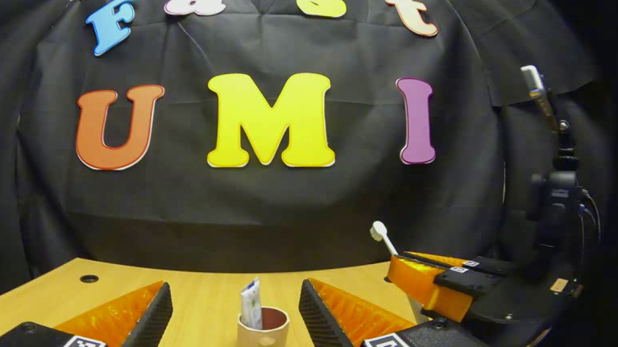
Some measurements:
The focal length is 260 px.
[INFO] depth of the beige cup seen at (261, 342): 24.3 cm.
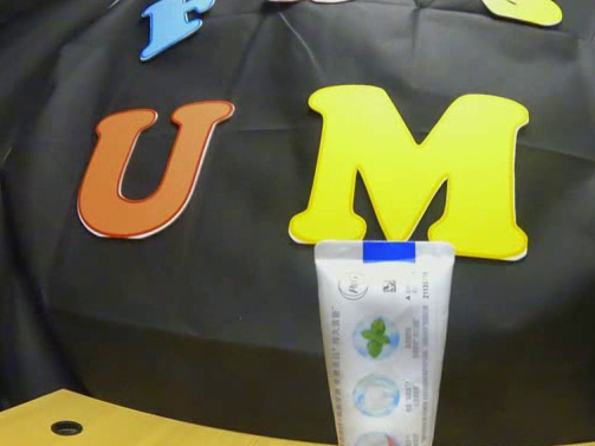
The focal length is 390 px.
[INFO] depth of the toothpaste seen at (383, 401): 9.1 cm.
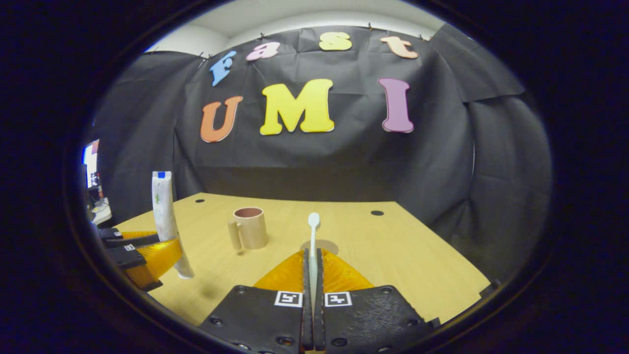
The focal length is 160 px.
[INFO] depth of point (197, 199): 67.4 cm.
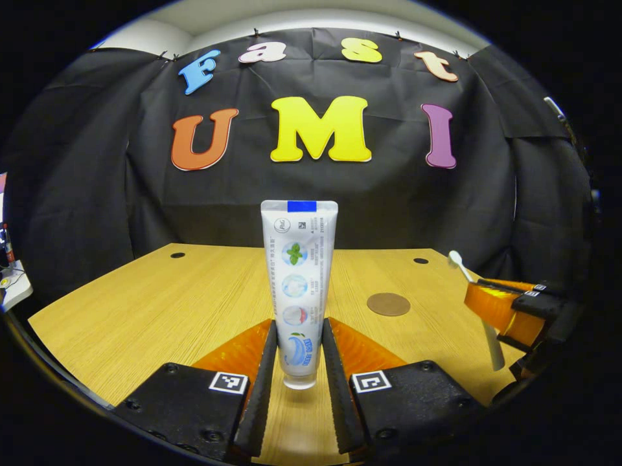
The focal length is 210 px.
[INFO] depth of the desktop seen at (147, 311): 26.4 cm.
